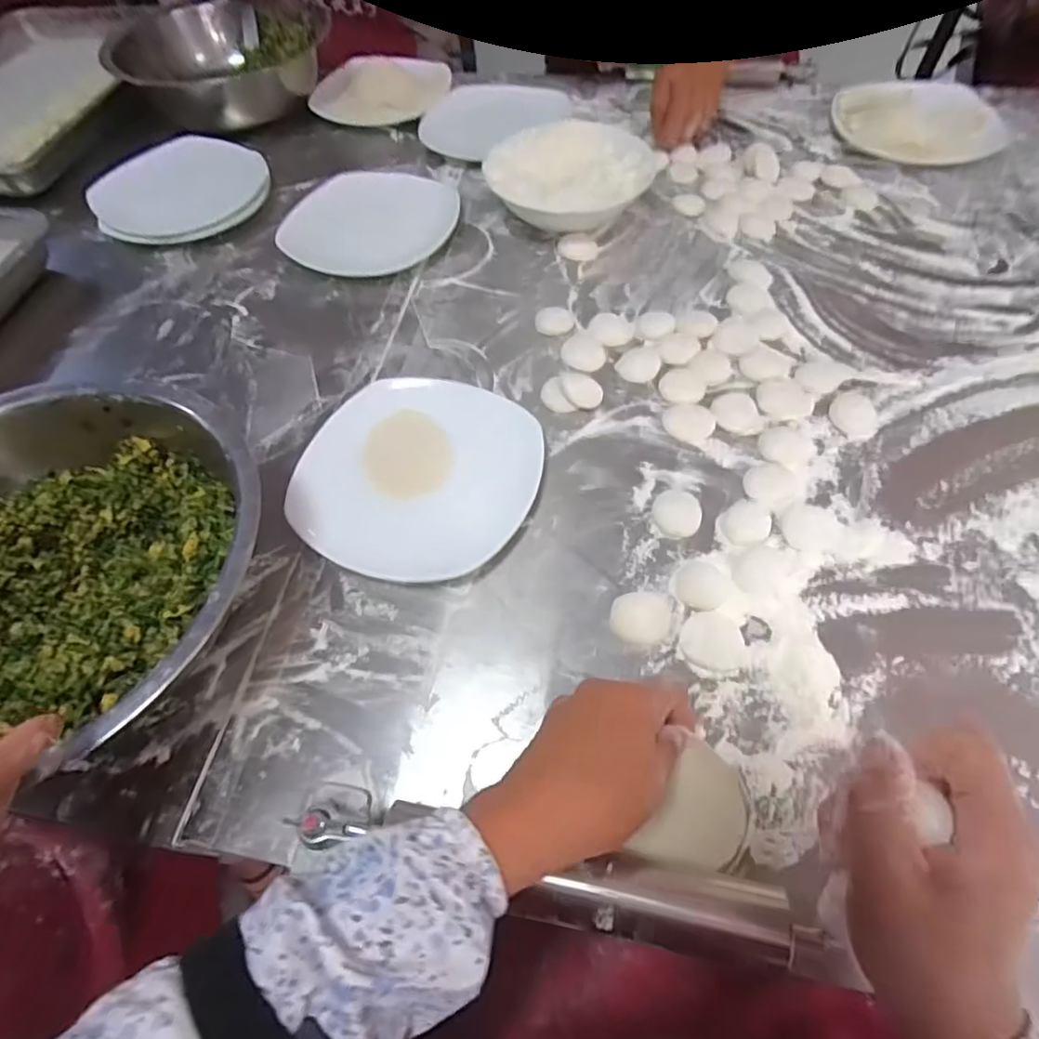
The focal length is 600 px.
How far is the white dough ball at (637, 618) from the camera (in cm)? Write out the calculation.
Endpoints: (608, 618), (674, 618)
True span ~ 4.3 cm
Apparent span = 674 - 608 = 66 px
Depth = focal length * true span / apparent span = 600 * 4.3 / 66 = 39.1 cm
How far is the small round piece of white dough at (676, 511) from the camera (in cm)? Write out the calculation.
Endpoints: (650, 514), (702, 514)
True span ~ 3.8 cm
Apparent span = 702 - 650 = 52 px
Depth = focal length * true span / apparent span = 600 * 3.8 / 52 = 43.8 cm
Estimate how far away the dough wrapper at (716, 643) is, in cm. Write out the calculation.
Endpoints: (678, 644), (745, 644)
True span ~ 4.4 cm
Apparent span = 745 - 678 = 67 px
Depth = focal length * true span / apparent span = 600 * 4.4 / 67 = 39.4 cm
